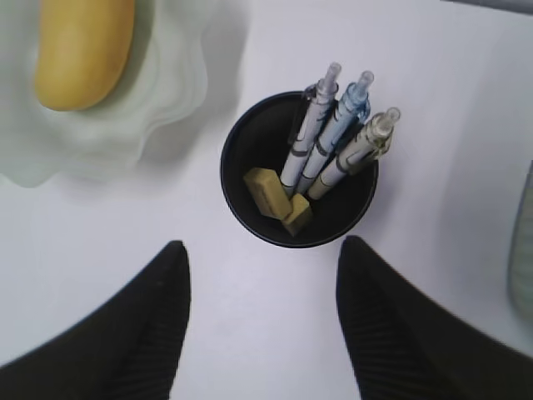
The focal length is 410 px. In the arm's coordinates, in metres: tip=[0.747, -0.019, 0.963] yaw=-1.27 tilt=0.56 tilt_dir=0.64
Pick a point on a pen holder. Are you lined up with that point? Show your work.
Pen holder: at (241, 150)
Spot straight below the gripper: (312, 243)
Gap right in the image ~ -0.035 m
Gap up in the image ~ 0.058 m
Image right, in the arm's axes = (cos(yaw), sin(yaw)) = (cos(-1.27), sin(-1.27)) = (0.296, -0.955)
Image up, in the arm's axes = (-sin(yaw), cos(yaw)) = (0.955, 0.296)
Move = gap right * image right + gap up * image up = -0.035 * (0.296, -0.955) + 0.058 * (0.955, 0.296) = (0.045, 0.051) m
Target = tip + move = (0.747, -0.019) + (0.045, 0.051) = (0.792, 0.032) m
Distance to move = sqrt(0.045**2 + 0.051**2) = 0.068 m
Lined up (within 0.02 m)? 0.068 >= 0.02, so no
